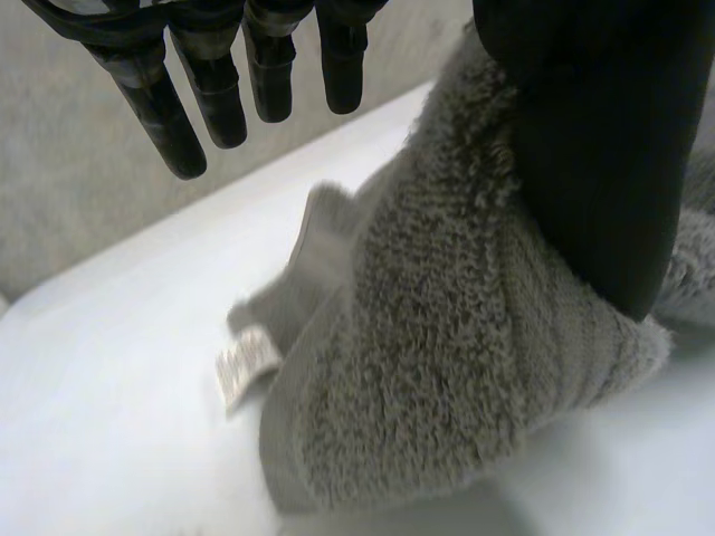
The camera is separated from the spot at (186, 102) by 62.2 cm.
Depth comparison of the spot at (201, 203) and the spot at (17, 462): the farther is the spot at (201, 203).
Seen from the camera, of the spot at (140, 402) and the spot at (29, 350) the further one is the spot at (29, 350).
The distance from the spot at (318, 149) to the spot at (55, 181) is 37.0 cm.
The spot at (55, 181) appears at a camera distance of 60.4 cm.
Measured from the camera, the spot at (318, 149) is 64.9 cm away.
